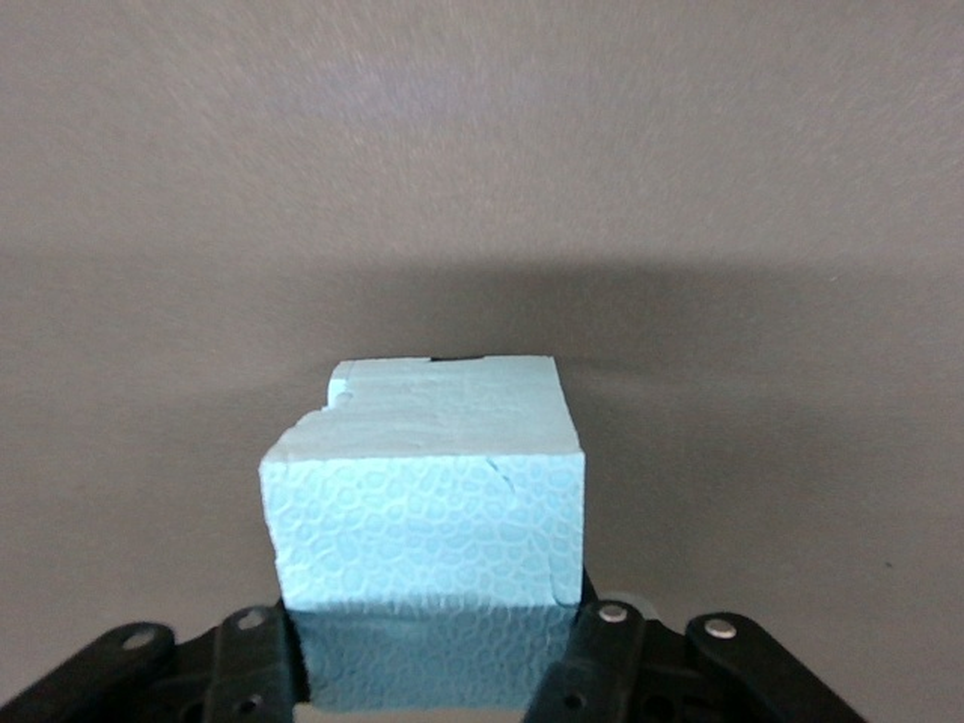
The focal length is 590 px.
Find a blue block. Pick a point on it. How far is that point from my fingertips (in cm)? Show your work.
Where the fingertips would meet: at (450, 588), depth ≈ 16.4 cm
Blue block: at (424, 497), depth ≈ 10.8 cm
Forward = object depth − fingertip depth = 10.8 − 16.4 = -5.6 cm
Right of the fingertips ≈ -0.1 cm
Down from the fingertips ≈ -3.8 cm
Straight-line distance = √(forward² + right² + down²) = √((-5.6)² + (-0.1)² + (-3.8)²) = 6.8 cm
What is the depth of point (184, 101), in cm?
14.6
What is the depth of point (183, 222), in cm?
15.5
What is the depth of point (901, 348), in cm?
16.2
